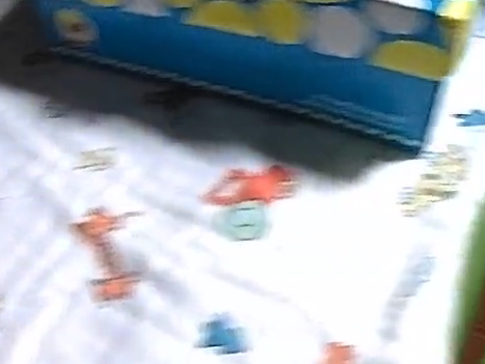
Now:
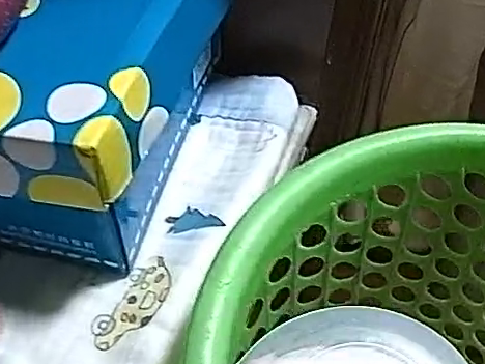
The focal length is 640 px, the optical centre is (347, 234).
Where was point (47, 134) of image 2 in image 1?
[413, 2]
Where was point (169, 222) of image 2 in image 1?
[458, 117]
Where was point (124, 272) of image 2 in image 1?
[420, 153]
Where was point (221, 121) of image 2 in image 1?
out of view
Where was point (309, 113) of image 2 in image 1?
out of view
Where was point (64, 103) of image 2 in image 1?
out of view
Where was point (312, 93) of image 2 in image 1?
out of view
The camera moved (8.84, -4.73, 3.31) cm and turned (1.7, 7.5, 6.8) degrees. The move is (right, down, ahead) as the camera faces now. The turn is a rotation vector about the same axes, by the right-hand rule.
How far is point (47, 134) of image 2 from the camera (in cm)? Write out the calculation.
Match in image 1: (413, 2)
Lens distortion: too large to triangulate
Estimated depth ≈ 20.1 cm
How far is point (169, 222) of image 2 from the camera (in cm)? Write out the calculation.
Match in image 1: (458, 117)
Lens distortion: too large to triangulate
Estimated depth ≈ 29.0 cm
